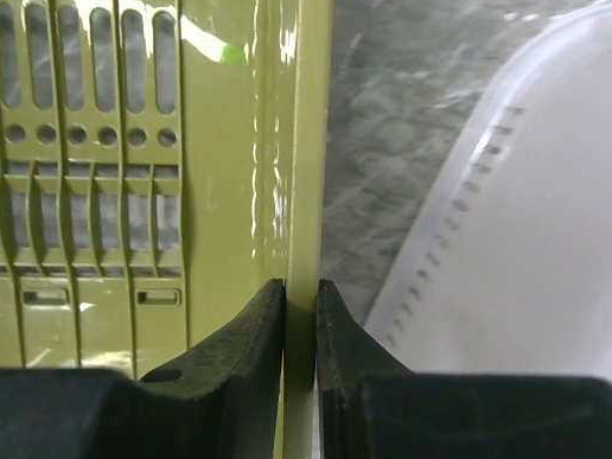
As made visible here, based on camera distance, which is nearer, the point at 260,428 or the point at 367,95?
the point at 260,428

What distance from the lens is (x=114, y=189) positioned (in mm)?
257

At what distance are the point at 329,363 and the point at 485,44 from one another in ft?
0.769

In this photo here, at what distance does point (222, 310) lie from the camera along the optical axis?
0.882ft

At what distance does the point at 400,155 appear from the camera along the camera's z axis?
0.896ft

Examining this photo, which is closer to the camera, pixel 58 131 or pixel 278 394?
pixel 278 394

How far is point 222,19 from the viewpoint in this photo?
241 millimetres

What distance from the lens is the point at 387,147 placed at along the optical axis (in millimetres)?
273

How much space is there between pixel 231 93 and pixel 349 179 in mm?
84

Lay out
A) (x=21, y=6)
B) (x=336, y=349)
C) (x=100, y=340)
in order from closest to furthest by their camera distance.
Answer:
(x=336, y=349), (x=21, y=6), (x=100, y=340)

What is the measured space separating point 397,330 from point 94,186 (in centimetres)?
19.9

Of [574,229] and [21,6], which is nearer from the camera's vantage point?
[21,6]

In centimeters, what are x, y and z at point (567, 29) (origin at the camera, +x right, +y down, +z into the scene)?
(14.3, -10.9, 24.9)

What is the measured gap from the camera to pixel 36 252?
0.258 m

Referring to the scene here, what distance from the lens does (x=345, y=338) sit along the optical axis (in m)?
0.094

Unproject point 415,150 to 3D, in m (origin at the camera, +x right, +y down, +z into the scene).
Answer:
(0.064, -0.046, 0.271)

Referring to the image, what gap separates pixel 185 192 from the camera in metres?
0.257

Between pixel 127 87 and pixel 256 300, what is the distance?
0.176 metres

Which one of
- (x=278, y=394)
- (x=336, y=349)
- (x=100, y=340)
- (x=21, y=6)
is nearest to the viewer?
(x=336, y=349)

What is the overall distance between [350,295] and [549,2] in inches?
7.89

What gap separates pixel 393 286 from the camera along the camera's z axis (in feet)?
0.954

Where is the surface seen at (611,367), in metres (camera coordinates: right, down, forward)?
(0.194, 0.088, 0.288)

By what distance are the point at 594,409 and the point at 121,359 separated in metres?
0.279
